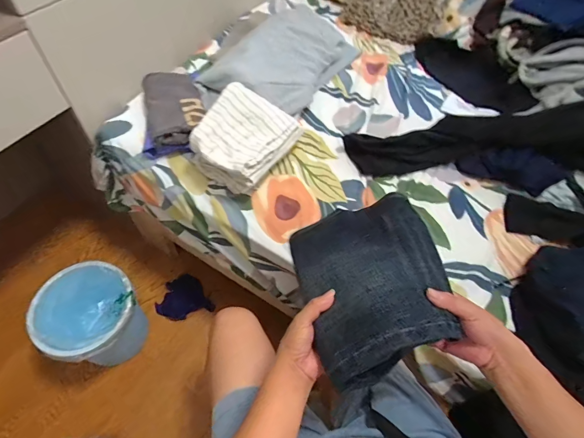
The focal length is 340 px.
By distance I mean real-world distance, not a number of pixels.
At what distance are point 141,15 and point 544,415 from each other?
1472 millimetres

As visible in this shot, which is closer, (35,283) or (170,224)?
(170,224)

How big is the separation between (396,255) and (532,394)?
0.21 meters

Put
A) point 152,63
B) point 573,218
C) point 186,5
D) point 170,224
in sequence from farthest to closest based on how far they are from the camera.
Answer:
point 152,63
point 186,5
point 170,224
point 573,218

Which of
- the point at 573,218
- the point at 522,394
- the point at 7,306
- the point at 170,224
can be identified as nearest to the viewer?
the point at 522,394

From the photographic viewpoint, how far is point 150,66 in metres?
1.32

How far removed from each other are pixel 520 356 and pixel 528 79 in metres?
0.69

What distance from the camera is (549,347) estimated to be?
23.74 inches

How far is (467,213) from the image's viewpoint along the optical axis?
74.4 cm

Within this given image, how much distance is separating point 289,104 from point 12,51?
580mm

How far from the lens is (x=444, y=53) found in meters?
0.99

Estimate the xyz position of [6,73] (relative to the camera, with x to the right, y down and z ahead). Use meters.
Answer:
(-0.573, -0.292, 0.653)

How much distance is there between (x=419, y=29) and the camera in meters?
1.02

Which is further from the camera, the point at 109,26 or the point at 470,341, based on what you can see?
the point at 109,26

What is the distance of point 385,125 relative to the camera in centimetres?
87.2

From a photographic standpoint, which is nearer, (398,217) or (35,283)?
(398,217)

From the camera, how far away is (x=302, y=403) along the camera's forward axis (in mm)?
411

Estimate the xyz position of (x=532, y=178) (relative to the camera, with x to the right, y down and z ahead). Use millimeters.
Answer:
(516, -88, 756)

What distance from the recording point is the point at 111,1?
112.7 centimetres

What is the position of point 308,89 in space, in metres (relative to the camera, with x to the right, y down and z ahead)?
(0.038, -0.319, 0.841)

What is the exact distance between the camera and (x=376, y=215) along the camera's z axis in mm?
513

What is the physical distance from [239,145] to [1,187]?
89.6 cm

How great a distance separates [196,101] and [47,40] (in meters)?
0.30
